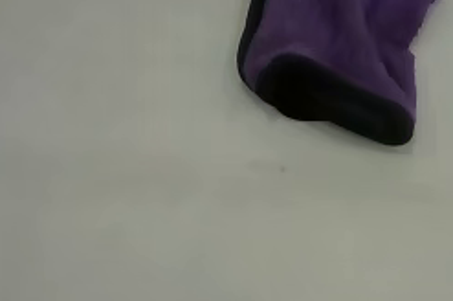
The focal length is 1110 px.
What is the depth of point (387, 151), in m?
0.561
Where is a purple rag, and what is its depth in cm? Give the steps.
Location: (338, 6)
Edge pixels: (249, 10), (407, 45)
Apparent span = √((407 - 249)² + (45 - 10)²) = 162 px
Physical span ≈ 8.5 cm
Distance from the camera = focal length · physical span / apparent span = 1110 · 8.5 / 162 = 58.2 cm
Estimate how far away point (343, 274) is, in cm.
52.7
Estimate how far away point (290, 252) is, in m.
0.532
